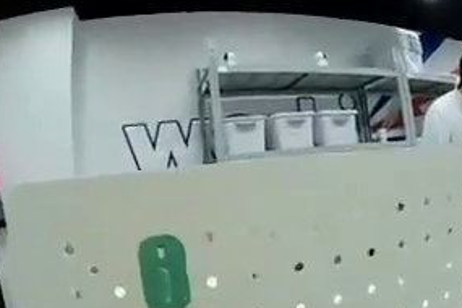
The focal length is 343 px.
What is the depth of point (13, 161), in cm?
211.9
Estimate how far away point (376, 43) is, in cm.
295.6
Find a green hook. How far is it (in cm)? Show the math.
Pixel: (164, 273)
Endpoints: (139, 277), (186, 271)
Size in pixels = sqrt((186 - 139)^2 + (277 - 271)^2) = 47 px
Physical size ≈ 2.6 cm
Distance from the camera = focal length * physical size / size in pixels = 343 * 2.6 / 47 = 19.0 cm
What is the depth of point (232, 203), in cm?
18.7
